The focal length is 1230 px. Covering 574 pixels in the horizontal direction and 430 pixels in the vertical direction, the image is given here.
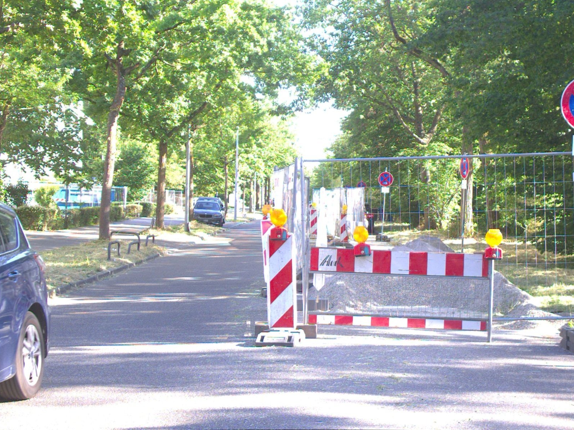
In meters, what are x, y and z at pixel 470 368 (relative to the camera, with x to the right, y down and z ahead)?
(1.71, 1.42, 11.42)

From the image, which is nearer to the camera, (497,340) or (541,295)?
(497,340)

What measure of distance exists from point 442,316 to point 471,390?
6.56 metres

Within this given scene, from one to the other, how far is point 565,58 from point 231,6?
1190 cm

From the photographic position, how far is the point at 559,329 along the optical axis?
1504 cm

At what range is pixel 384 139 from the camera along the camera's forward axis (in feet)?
226

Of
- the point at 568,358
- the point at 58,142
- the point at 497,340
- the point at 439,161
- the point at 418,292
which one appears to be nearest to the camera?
the point at 568,358

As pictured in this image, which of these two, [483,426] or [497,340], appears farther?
[497,340]

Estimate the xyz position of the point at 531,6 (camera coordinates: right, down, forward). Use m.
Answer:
(4.63, -3.93, 23.24)

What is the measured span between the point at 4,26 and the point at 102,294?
5947mm

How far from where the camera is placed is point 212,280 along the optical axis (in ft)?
79.0

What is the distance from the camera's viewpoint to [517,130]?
3086cm

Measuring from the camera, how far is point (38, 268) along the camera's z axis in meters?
9.56

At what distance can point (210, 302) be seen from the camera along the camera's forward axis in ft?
61.9

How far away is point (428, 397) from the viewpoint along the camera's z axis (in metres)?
9.67

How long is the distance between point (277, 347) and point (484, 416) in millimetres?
4233

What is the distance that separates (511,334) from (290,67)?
34.1m

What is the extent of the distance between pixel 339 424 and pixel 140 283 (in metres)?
15.5

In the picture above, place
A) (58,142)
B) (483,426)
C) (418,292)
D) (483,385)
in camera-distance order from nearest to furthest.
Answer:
(483,426), (483,385), (418,292), (58,142)

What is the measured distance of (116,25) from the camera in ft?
80.9

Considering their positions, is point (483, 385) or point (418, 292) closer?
point (483, 385)

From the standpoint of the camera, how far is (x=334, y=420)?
8632mm

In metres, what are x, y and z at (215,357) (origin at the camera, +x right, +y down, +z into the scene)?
(-0.71, 1.41, 12.26)
